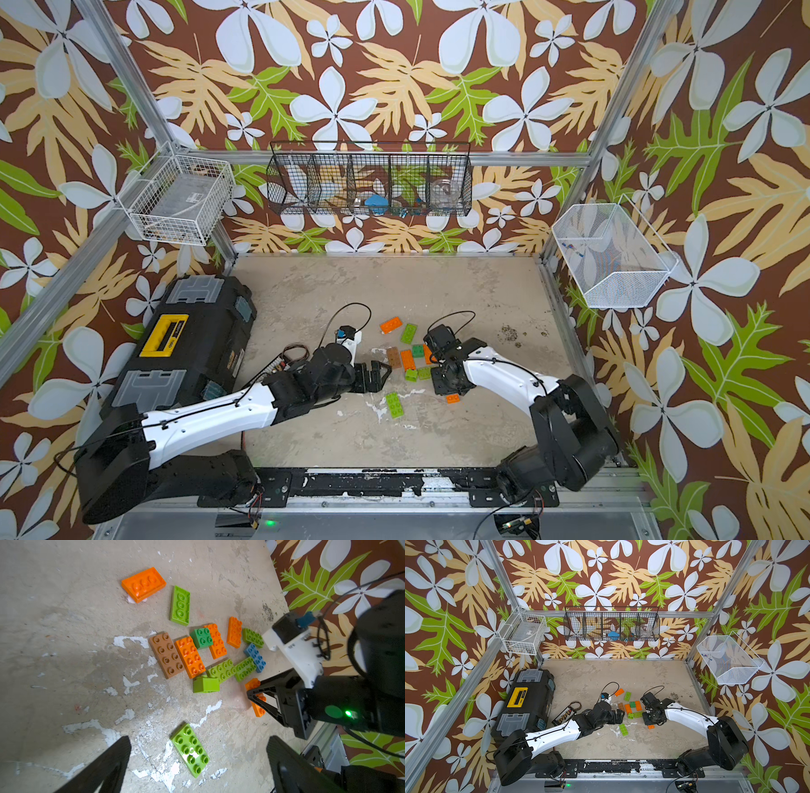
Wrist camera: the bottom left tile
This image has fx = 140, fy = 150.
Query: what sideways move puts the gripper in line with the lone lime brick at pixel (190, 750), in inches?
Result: 0.6 inches to the left
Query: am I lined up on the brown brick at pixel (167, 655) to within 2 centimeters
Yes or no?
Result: no
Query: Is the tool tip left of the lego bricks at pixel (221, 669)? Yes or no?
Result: yes
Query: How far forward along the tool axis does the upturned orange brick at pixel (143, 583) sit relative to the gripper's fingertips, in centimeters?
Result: 18.7 centimeters
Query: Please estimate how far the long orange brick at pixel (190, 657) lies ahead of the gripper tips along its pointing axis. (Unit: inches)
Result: 6.2 inches
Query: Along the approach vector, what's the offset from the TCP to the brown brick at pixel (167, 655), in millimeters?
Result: 139 millimeters
